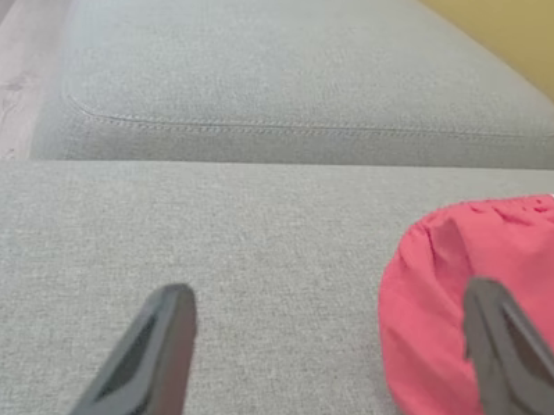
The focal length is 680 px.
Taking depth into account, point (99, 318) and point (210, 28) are 52 centimeters apart.
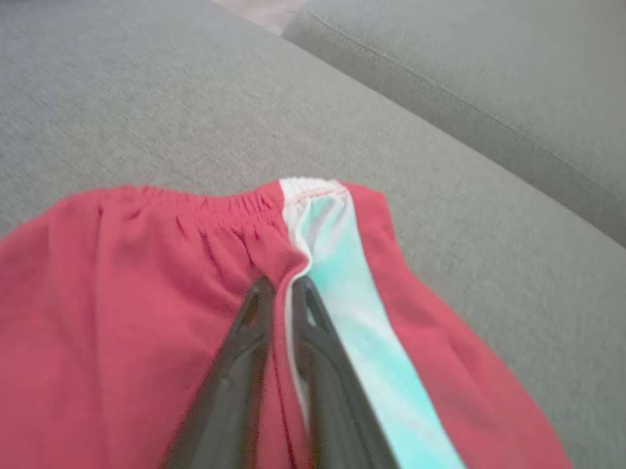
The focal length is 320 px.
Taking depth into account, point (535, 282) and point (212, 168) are 18 centimeters apart.
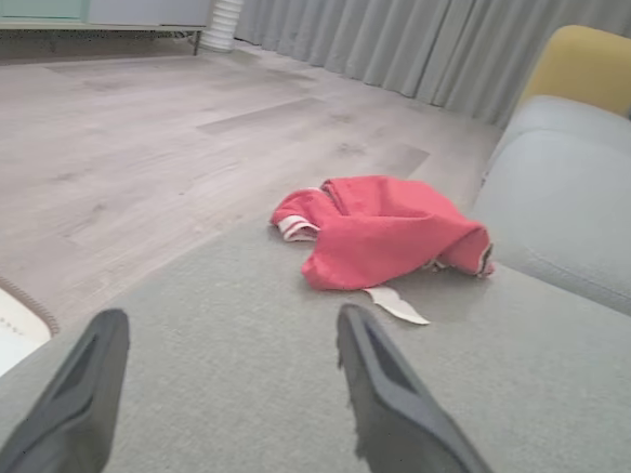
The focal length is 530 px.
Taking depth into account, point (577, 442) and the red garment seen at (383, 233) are 18 centimeters apart.
